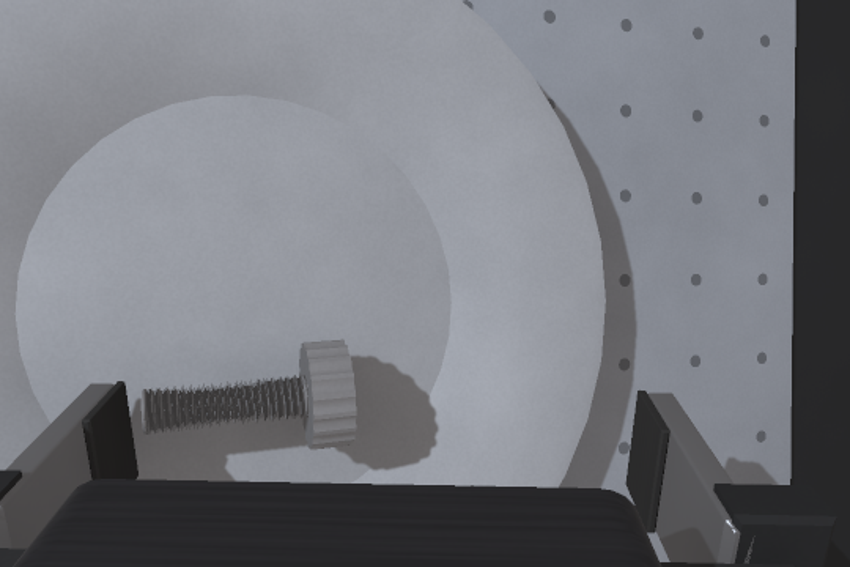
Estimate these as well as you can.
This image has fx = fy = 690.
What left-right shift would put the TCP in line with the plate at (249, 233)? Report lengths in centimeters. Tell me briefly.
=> Around 3.2 cm left.
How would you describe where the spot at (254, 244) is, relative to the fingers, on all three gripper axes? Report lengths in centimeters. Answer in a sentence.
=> I'd say 3.1 cm left, 3.5 cm up and 2.5 cm forward.
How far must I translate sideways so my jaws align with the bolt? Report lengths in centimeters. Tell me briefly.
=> 1.8 cm left.
